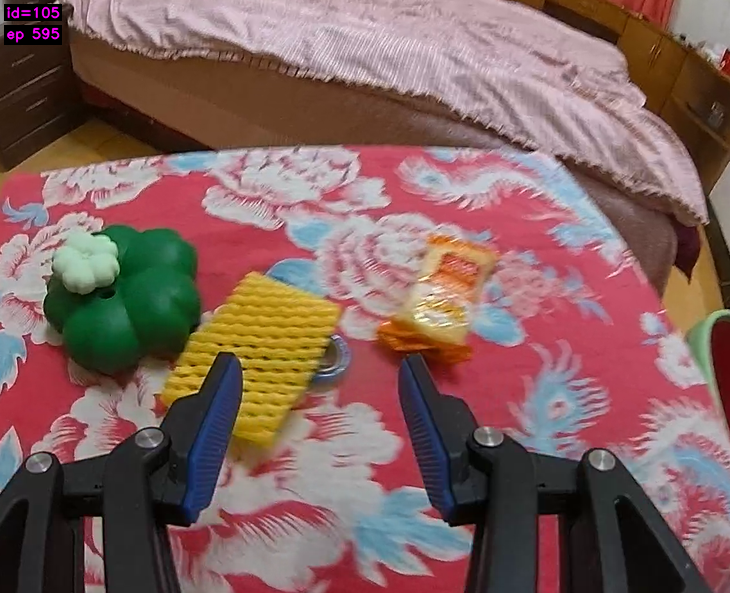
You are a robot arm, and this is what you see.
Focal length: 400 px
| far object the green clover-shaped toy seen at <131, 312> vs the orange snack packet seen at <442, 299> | the orange snack packet |
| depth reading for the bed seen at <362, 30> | 711 mm |
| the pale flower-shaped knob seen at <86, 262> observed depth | 161 mm |
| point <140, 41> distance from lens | 773 mm |
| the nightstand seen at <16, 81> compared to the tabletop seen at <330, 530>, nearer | the tabletop |
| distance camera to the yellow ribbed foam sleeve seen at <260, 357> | 173 mm |
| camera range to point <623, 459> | 190 mm |
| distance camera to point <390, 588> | 139 mm |
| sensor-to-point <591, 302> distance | 263 mm |
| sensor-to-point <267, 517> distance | 150 mm |
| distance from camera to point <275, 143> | 801 mm |
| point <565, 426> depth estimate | 200 mm |
